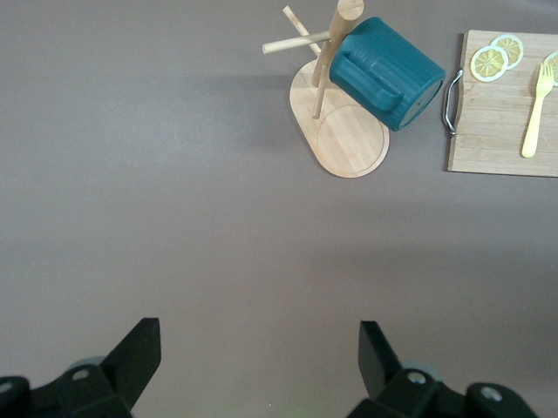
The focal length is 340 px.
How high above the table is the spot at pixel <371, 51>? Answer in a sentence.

Its height is 27.4 cm.

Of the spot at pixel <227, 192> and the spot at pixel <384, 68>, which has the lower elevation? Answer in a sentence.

It's the spot at pixel <227, 192>.

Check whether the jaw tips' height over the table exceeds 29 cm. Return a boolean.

True

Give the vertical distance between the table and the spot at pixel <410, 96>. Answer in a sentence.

Its height is 28.7 cm.

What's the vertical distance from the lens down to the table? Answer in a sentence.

The camera is at 62.3 cm.

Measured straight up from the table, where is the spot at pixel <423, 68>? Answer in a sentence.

Its height is 28.0 cm.

